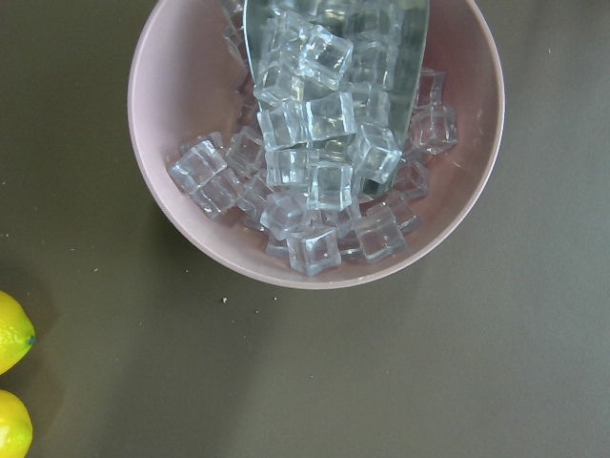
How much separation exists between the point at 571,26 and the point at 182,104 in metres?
0.289

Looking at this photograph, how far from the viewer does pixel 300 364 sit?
1.047ft

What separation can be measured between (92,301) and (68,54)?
188mm

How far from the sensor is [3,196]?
0.332 metres

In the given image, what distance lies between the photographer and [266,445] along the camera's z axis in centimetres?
31.7

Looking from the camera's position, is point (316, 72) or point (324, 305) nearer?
point (316, 72)

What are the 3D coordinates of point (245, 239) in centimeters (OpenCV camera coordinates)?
(-3.8, 0.8, 27.9)

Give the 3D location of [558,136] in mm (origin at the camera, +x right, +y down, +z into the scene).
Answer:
(184, -66, 322)

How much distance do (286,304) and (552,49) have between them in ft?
0.895

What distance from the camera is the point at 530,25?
32.7 centimetres

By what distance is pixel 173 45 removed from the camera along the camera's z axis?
0.839ft

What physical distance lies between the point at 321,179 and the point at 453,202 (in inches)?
2.91

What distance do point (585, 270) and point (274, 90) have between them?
255 mm

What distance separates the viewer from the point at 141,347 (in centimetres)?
32.3

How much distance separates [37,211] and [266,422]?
231 millimetres

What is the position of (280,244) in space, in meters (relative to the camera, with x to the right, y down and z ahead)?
(-0.016, 0.011, 0.271)

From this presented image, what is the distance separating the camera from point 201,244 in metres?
0.229

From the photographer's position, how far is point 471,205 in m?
0.227

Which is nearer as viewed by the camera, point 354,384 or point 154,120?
point 154,120

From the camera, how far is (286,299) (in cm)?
32.2

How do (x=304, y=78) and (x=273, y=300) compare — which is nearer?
(x=304, y=78)
